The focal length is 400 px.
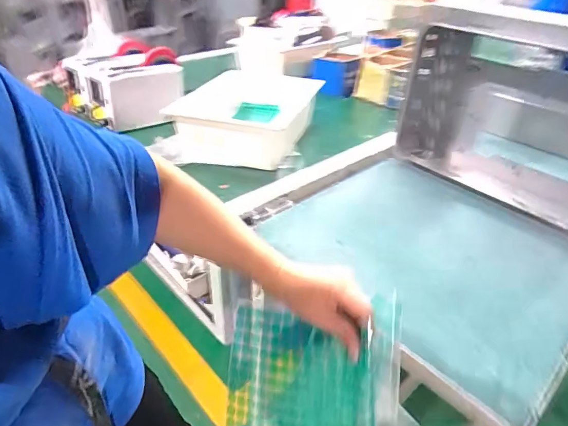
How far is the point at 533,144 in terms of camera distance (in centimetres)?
105.2

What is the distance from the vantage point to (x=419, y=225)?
2.605 ft

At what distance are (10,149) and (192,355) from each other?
1316 mm

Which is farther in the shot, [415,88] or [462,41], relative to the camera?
[415,88]

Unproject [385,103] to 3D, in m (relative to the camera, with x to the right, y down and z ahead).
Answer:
(0.322, -0.347, 1.285)

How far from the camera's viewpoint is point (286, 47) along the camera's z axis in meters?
1.46

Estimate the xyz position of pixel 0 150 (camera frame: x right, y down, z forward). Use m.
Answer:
(-0.146, -0.032, 0.207)

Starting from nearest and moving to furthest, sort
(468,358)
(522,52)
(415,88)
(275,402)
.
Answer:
(275,402), (468,358), (522,52), (415,88)

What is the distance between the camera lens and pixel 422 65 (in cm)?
97.9

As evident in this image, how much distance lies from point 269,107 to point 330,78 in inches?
13.54

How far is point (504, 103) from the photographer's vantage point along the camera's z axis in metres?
0.97

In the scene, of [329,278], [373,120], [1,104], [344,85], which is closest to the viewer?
[1,104]

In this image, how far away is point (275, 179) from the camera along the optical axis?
87.3cm

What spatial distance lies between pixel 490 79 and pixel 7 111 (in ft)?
3.13

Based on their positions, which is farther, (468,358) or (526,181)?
(526,181)

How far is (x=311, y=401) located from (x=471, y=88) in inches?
33.05

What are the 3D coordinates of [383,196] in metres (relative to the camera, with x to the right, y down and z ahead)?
(0.216, -0.036, 0.878)

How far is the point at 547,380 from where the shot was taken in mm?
514

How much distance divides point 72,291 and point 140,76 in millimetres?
912

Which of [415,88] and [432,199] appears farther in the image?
[415,88]

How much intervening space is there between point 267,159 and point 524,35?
56.8 cm

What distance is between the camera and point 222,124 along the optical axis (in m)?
0.88

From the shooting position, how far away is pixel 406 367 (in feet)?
1.78
